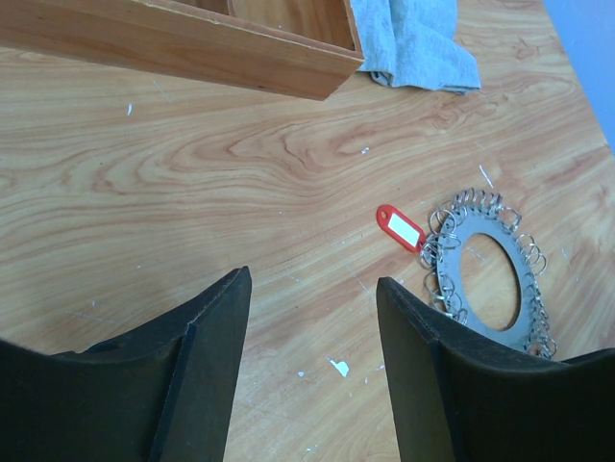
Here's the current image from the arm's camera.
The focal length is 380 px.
(1) From where this photo was taken, how far away is the red tag at (400,227)? Report lengths in cm. Reply in plain English.
Solution: I'd say 28.7 cm.
(2) When you look at this photo, can you tell me which of the two, the wooden compartment tray at (192,43) or the grey cloth at (413,43), is positioned farther away from the camera that took it? Reply in plain English.
Solution: The grey cloth is the more distant one.
(3) how far is the wooden compartment tray at (192,43) from the red tag at (400,227) in real life
Report lengths in cm. Reply in plain English.
Solution: 18.5 cm
(4) Range to pixel (222,294)? Report lengths in cm. Reply in plain English.
Solution: About 11.4 cm from the camera.
(5) If you measured from the camera, would pixel (508,29) or pixel (159,339) be closer? Reply in plain English.
Solution: It looks like pixel (159,339) is nearer.
(6) Is pixel (136,307) less than 30 cm from the camera? Return a boolean.
Solution: true
(7) Camera-to-pixel (397,29) range? Report lengths in cm. Reply in plain English.
Solution: Roughly 31.7 cm.
(8) How far does pixel (582,138) lie from the point of view of this shot? Report lengths in cm. Reply in plain English.
Solution: About 53.9 cm from the camera.
